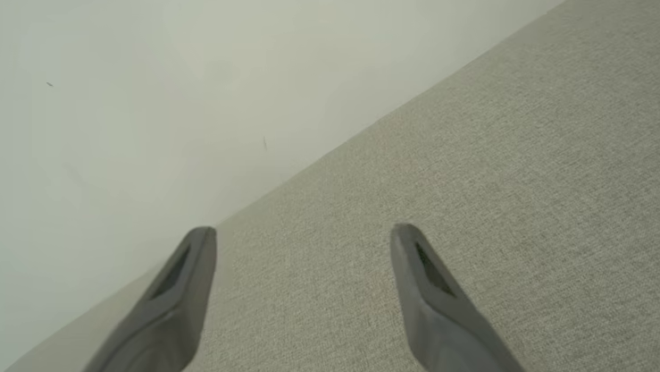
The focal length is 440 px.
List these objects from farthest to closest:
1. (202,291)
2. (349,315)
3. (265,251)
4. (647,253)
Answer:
(265,251)
(349,315)
(647,253)
(202,291)

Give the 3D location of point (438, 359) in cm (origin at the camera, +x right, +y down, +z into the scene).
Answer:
(2.1, 3.3, 8.1)

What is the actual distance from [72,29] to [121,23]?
2.63 inches

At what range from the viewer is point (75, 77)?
0.60m

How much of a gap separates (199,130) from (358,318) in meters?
0.47

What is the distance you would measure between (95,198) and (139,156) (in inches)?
4.39

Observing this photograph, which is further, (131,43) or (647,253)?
(131,43)

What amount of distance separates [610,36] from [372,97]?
1.103ft

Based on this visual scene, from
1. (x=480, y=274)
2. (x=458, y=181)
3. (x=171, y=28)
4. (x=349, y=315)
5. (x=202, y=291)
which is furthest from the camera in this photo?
(x=171, y=28)

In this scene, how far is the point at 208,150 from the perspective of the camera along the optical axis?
658 millimetres

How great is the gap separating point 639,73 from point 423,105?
181mm

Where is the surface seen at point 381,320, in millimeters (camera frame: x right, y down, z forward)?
(29, 76, 240)

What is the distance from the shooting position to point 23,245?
715 mm

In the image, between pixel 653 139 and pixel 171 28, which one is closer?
pixel 653 139

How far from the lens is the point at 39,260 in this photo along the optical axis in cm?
72.9

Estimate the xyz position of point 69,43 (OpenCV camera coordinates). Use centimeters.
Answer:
(-34.6, -18.9, 58.5)

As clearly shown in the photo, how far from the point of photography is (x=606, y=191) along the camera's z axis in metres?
0.22

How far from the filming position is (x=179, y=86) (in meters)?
0.62

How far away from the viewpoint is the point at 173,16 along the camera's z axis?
57.9 centimetres

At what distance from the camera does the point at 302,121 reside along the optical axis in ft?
2.11

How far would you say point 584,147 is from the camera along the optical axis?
0.826 feet

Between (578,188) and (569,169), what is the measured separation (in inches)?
0.69

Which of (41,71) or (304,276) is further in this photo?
(41,71)
